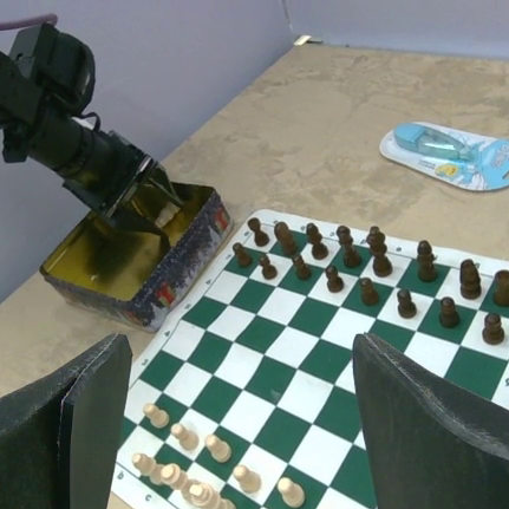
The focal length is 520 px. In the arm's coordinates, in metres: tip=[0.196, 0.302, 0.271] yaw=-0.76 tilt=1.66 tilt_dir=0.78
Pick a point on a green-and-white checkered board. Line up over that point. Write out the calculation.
Green-and-white checkered board: pixel (241, 369)
Spot straight below the gripper: below the image
Error right in the image ≈ -0.100 m
Error up in the image ≈ 0.184 m
Image right, in the arm's axes = (cos(yaw), sin(yaw)) = (cos(-0.76), sin(-0.76)) = (0.725, -0.689)
Image up, in the arm's axes = (-sin(yaw), cos(yaw)) = (0.689, 0.725)
Move = error right * image right + error up * image up = -0.100 * (0.725, -0.689) + 0.184 * (0.689, 0.725) = (0.054, 0.202) m
Goal = tip + move = (0.196, 0.302) + (0.054, 0.202) = (0.250, 0.504) m
Distance to move = sqrt(0.054^2 + 0.202^2) = 0.209 m
Lined up before the move (within 0.02 m)? 0.209 >= 0.02, so no
